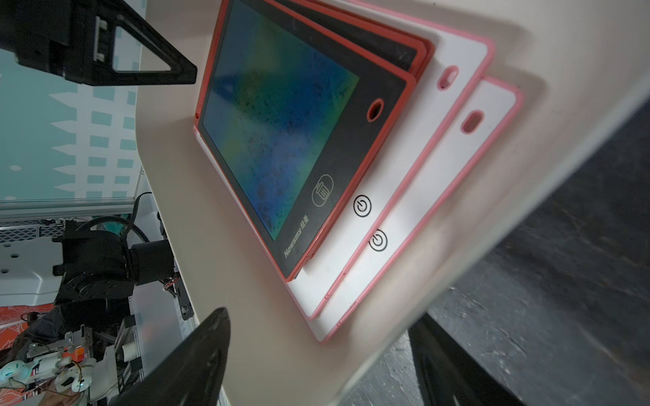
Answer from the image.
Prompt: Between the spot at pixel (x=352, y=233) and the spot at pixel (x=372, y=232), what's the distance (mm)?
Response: About 14 mm, straight-line.

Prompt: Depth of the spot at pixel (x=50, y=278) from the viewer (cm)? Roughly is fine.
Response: Close to 28 cm.

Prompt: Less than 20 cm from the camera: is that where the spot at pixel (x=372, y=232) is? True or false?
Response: True.

